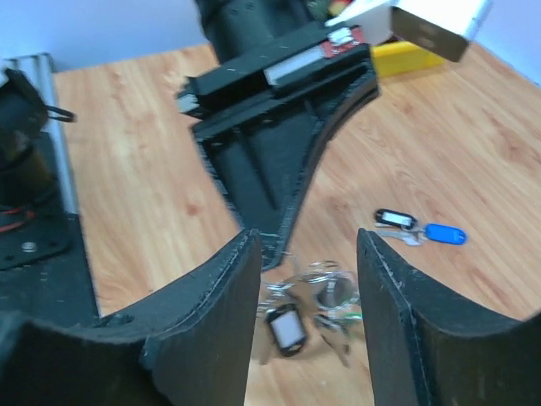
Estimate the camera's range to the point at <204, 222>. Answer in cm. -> 49 centimetres
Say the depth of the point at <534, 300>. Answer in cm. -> 42 centimetres
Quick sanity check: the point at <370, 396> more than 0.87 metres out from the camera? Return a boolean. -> false
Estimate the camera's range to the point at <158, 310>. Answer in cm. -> 8 centimetres
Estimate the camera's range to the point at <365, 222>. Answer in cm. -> 49 centimetres
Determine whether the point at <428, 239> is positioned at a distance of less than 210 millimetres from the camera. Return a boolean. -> false
